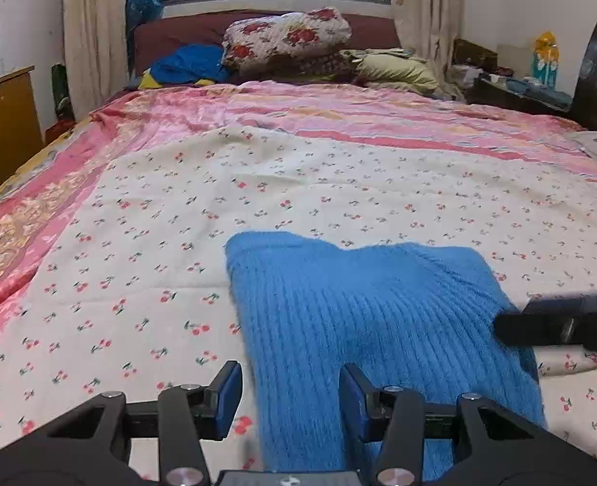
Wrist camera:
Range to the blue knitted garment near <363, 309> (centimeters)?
The camera is 19.6 cm from the blue knitted garment near <363, 309>.
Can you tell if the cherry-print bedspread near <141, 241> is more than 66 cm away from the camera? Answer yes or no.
No.
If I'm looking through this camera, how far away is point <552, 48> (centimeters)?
Roughly 143.2 cm.
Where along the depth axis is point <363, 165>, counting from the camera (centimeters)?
About 55.2 cm.
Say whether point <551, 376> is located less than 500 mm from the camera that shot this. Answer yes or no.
Yes.
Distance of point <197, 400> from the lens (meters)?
The depth is 0.095 m.
